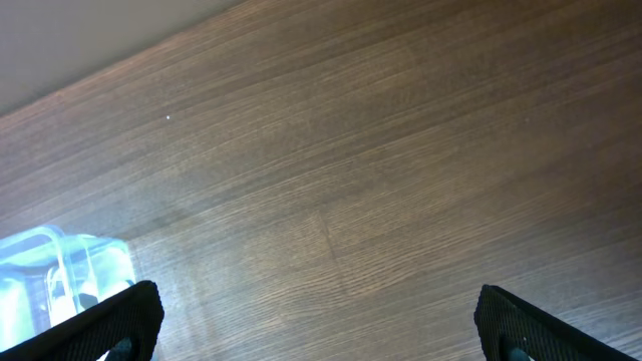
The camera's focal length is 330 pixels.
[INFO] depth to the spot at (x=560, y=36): 35.8 centimeters
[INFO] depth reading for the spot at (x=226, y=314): 35.1 centimeters
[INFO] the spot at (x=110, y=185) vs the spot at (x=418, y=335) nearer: The spot at (x=418, y=335)
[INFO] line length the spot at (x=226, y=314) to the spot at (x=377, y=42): 35.4 centimeters
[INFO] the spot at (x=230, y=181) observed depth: 37.7 centimeters
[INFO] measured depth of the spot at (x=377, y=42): 38.4 centimeters
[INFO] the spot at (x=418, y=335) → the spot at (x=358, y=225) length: 12.4 centimeters
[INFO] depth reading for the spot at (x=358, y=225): 35.0 centimeters
